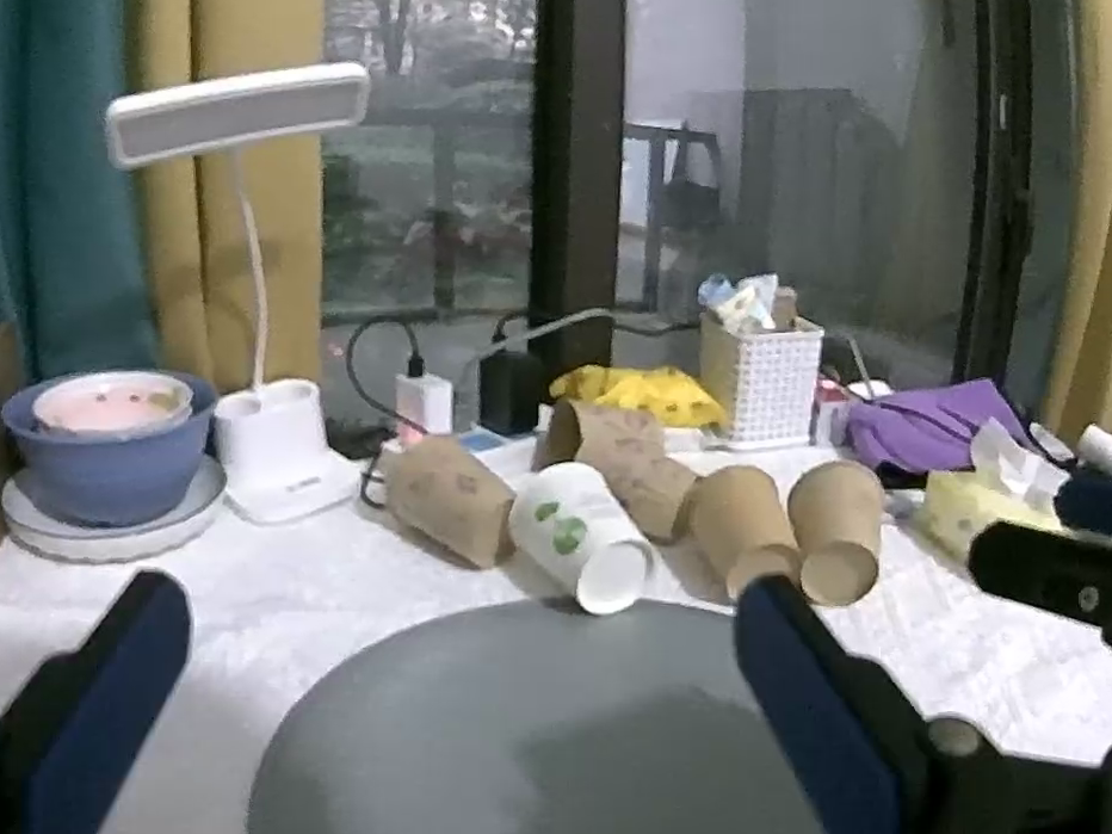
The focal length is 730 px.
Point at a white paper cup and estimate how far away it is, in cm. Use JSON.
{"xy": [569, 520], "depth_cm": 42.3}
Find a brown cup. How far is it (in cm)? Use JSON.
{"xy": [444, 494], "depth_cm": 47.3}
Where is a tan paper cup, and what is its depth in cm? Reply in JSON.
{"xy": [834, 499], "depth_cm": 42.8}
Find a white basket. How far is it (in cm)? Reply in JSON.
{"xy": [761, 381], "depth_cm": 63.6}
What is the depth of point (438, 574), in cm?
46.7
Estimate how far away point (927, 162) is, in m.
0.97
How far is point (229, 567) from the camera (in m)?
0.46
